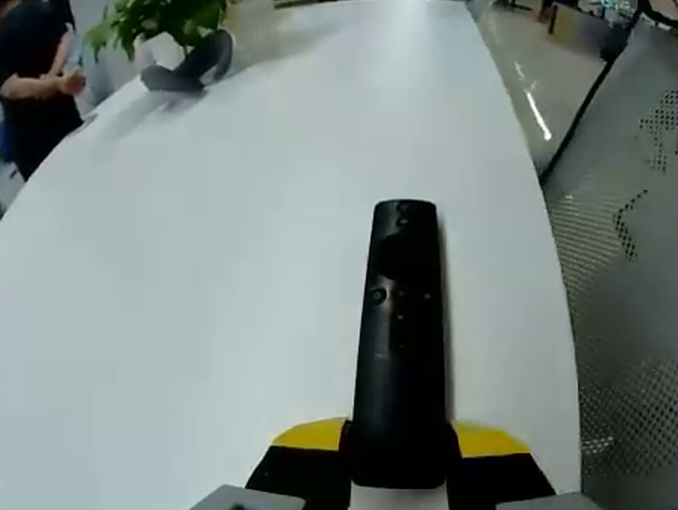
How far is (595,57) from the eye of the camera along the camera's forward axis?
2.301 m

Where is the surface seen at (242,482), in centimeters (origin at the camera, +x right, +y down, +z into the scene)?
(-5.2, 10.5, 11.7)

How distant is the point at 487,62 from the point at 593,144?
0.997 ft

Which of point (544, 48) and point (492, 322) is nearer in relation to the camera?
point (492, 322)

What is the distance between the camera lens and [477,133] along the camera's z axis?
0.810ft

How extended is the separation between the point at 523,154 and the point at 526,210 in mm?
69

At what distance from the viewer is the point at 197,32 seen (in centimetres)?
42.0

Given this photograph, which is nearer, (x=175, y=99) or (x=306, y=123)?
(x=306, y=123)

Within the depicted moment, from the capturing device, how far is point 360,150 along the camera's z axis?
250mm

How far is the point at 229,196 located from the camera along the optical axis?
24.1 cm

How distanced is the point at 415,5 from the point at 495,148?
975 mm

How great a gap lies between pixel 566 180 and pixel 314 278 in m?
0.195

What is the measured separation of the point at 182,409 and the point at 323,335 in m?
0.091

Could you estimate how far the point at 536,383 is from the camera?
120 mm

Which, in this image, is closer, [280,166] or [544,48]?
[280,166]

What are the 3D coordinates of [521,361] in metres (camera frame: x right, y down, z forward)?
(0.087, 0.052, 0.129)

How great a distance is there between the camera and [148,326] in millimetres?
179

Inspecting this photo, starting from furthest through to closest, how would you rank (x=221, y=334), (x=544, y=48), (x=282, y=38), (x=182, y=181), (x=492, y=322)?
(x=544, y=48)
(x=282, y=38)
(x=182, y=181)
(x=221, y=334)
(x=492, y=322)

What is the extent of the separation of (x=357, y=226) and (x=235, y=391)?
0.396ft

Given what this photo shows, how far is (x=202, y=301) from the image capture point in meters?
0.183

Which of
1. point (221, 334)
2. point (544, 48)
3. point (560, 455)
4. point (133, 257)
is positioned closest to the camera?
point (560, 455)

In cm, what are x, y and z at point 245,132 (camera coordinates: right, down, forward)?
(-10.3, -12.7, 30.6)

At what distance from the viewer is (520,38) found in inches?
99.63
